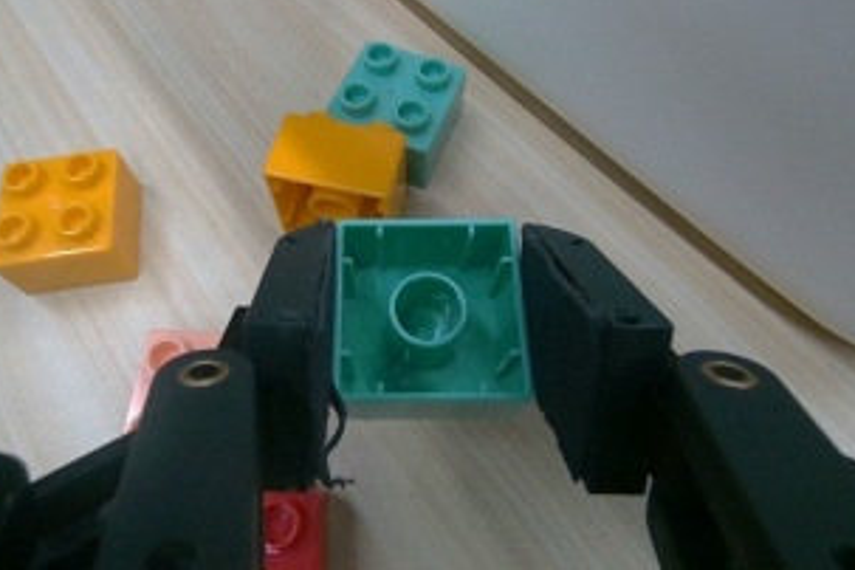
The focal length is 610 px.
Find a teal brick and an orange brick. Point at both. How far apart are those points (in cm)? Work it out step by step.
Teal brick: at (402, 94), depth ≈ 17.0 cm
Orange brick: at (334, 170), depth ≈ 14.5 cm
Offset in the image plane ≈ 2.9 cm
Depth offset = 17.0 - 14.5 = 2.5 cm
Straight-line distance = sqrt(offset in the image plane^2 + depth offset^2) = sqrt(2.9^2 + 2.5^2) = 3.8 cm
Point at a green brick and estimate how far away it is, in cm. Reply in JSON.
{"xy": [430, 317], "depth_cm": 11.3}
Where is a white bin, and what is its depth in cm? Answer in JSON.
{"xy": [681, 49], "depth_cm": 12.6}
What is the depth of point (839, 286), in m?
0.13
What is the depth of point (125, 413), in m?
0.15
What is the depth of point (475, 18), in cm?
18.0
